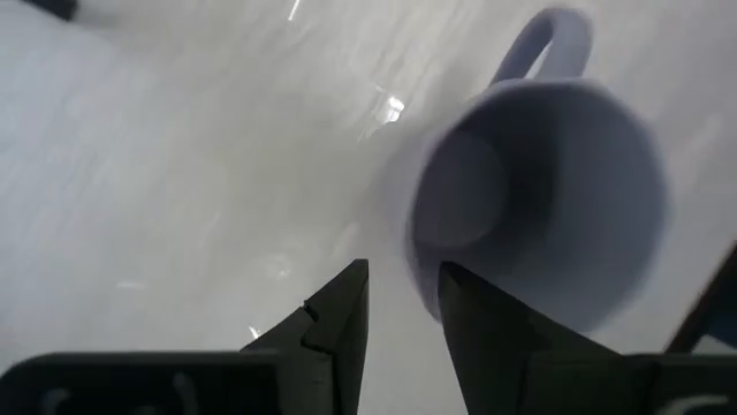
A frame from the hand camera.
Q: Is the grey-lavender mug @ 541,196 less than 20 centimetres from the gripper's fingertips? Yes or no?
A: yes
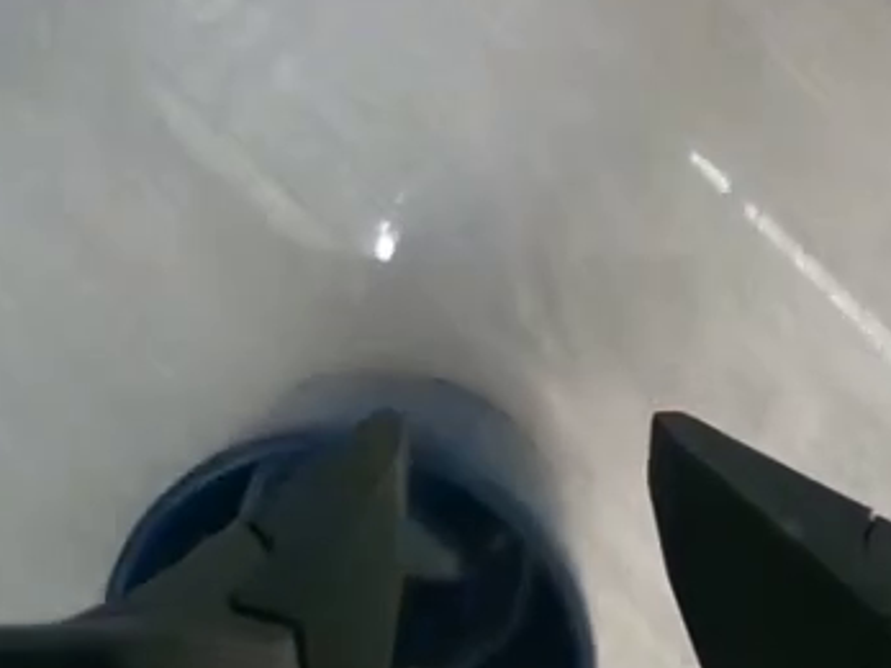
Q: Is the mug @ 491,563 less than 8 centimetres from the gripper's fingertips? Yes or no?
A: no
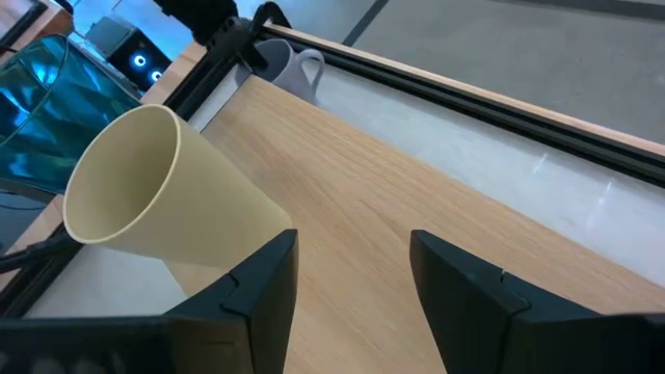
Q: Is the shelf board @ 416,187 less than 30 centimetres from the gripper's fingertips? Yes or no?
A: yes
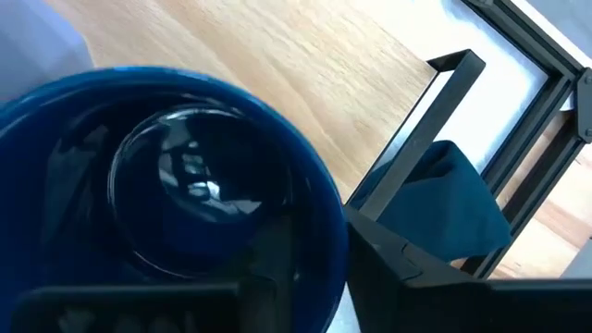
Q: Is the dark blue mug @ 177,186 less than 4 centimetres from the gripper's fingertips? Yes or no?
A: no
